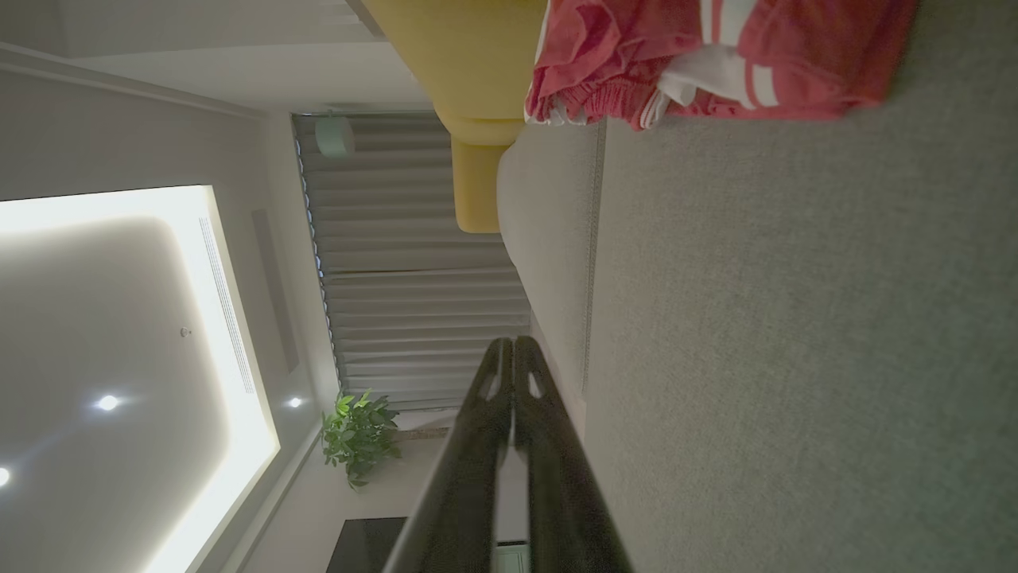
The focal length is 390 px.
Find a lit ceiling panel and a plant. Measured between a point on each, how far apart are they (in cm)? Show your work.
Lit ceiling panel: at (102, 319), depth ~ 192.8 cm
Plant: at (357, 434), depth ~ 335.4 cm
Difference across the image ~ 126.8 cm
Depth difference = 335.4 - 192.8 = 142.6 cm
Total distance = sqrt(difference across the image**2 + depth difference**2) = sqrt(126.8**2 + 142.6**2) = 190.8 cm
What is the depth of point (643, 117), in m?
0.21
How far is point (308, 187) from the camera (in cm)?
350.8
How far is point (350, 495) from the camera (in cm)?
321.5
